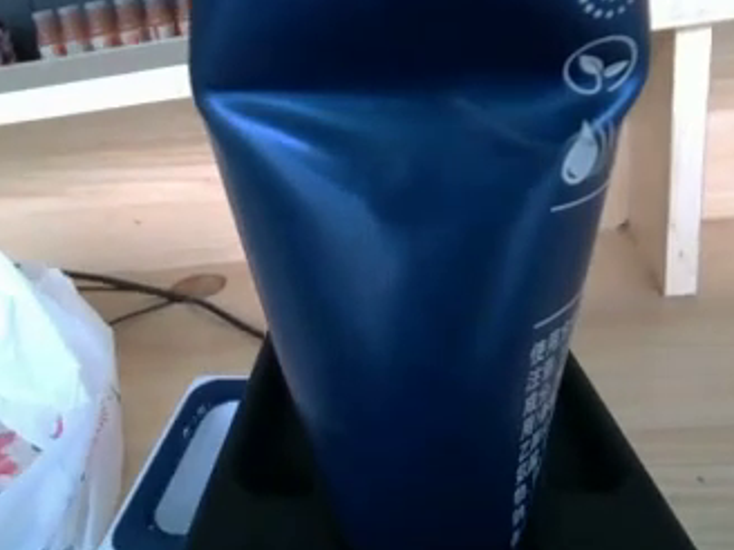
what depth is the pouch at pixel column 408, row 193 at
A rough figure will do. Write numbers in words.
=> Two inches.
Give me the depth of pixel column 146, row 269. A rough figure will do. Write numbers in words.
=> Twenty-four inches.
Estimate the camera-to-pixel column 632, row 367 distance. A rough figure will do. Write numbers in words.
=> Sixteen inches.
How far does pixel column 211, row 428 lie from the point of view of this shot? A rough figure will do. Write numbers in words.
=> Twelve inches.
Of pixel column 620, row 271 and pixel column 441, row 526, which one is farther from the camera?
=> Pixel column 620, row 271.
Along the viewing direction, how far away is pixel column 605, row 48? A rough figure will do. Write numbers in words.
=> Two inches.
